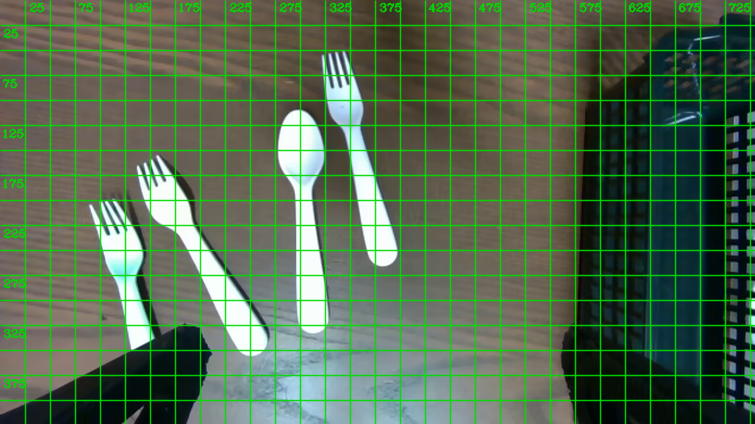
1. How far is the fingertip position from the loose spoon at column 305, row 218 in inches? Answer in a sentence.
That's about 7.8 inches.
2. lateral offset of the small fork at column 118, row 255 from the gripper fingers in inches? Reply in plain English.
Roughly 7.2 inches to the left for the small fork at column 118, row 255.
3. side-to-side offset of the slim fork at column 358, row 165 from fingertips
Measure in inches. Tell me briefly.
Approximately 0.6 inches to the left.
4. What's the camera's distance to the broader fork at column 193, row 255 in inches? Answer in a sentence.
The camera is 10.8 inches from the broader fork at column 193, row 255.
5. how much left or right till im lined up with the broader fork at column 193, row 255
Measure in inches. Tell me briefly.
Around 5.3 inches to the left.
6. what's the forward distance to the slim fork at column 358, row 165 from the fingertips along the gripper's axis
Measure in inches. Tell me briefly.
About 7.9 inches along the axis.
